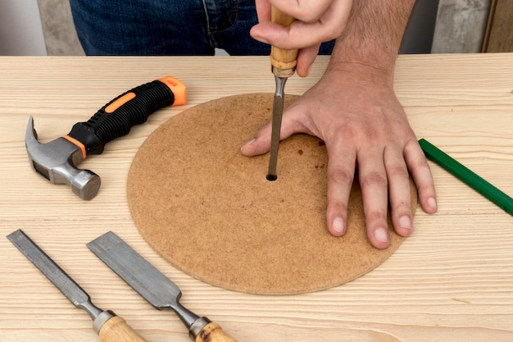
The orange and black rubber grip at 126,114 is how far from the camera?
The distance between the lens and the orange and black rubber grip at 126,114 is 31.6 in.
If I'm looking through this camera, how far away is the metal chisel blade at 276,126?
From where the picture was taken, the metal chisel blade at 276,126 is about 29.0 in away.
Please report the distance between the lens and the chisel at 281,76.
From the lens, the chisel at 281,76 is about 27.1 in away.
